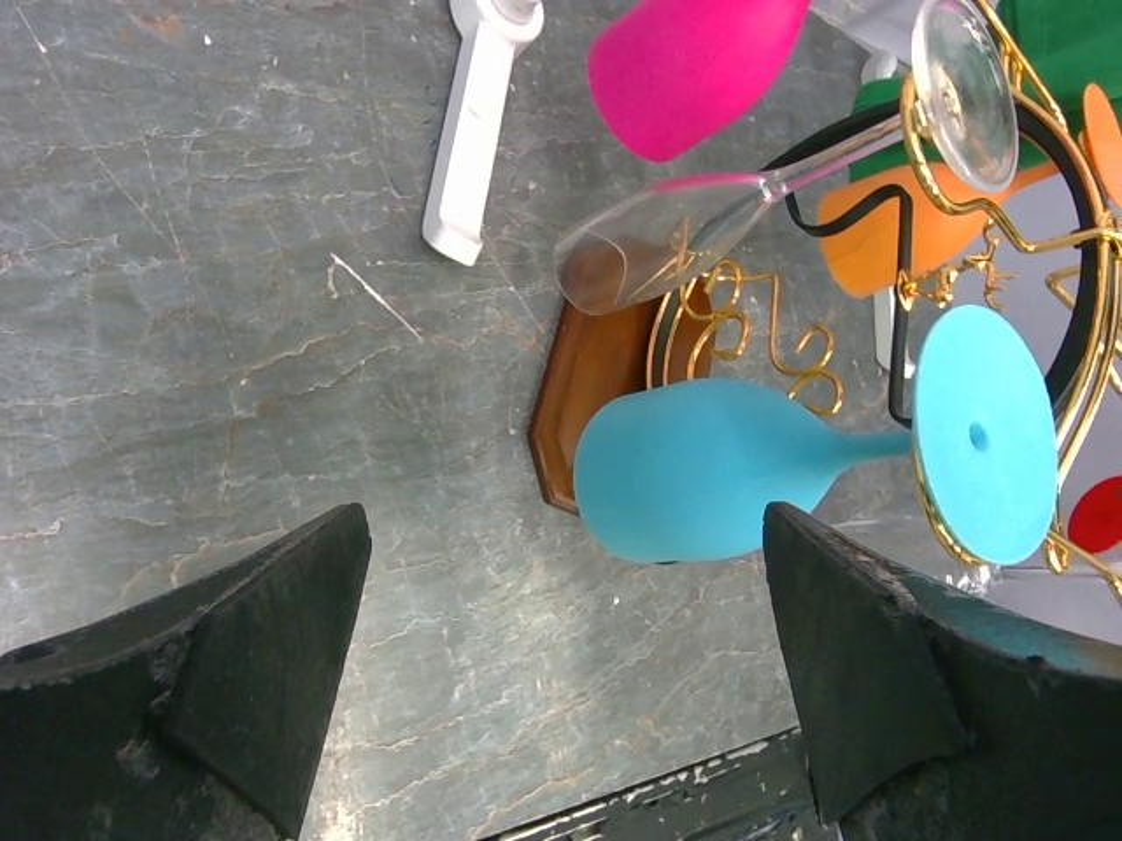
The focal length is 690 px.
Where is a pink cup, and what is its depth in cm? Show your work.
Position in the image: (679, 65)
Edges: (589, 81), (772, 81)
Apparent size = 772 - 589 = 183 px
Physical size ≈ 9.6 cm
Distance from the camera = focal length * physical size / apparent size = 690 * 9.6 / 183 = 36.2 cm
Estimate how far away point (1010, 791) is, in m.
0.064
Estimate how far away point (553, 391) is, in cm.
44.6
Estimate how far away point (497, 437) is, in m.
0.427
